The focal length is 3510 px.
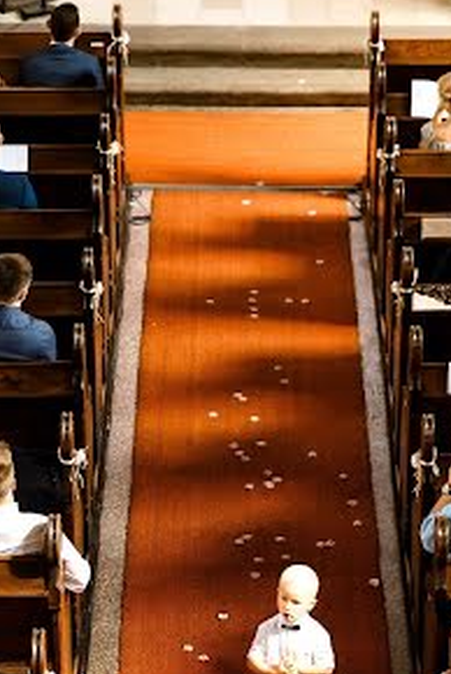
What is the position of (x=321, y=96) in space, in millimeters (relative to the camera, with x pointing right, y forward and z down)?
(539, 19591, -1343)

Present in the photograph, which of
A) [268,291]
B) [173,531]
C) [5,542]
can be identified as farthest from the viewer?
[268,291]

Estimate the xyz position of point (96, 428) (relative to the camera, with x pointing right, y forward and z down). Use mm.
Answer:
(-498, 13551, 355)

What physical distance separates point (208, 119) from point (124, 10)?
60.8 inches

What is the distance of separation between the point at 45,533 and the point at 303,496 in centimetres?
324

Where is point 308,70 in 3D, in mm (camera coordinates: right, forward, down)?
(472, 20076, -1522)

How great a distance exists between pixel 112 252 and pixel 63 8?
135cm

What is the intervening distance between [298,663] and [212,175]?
7631 mm

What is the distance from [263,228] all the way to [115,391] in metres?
2.51

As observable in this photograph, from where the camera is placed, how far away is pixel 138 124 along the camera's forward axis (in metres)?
19.2

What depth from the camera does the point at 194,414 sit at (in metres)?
14.3

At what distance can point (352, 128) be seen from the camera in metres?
19.1

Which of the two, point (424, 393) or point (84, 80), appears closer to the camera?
point (424, 393)

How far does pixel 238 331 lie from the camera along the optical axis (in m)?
15.3

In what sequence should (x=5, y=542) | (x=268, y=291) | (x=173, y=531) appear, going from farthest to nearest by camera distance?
1. (x=268, y=291)
2. (x=173, y=531)
3. (x=5, y=542)

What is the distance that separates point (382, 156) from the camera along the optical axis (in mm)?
15404

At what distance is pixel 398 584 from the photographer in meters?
12.6

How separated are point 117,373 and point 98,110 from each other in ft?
5.30

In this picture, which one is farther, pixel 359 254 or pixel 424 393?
pixel 359 254

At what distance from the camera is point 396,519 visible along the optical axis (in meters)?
13.2

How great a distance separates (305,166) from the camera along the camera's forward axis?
59.7ft

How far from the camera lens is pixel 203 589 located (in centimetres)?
1254

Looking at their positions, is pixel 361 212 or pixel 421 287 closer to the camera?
pixel 421 287
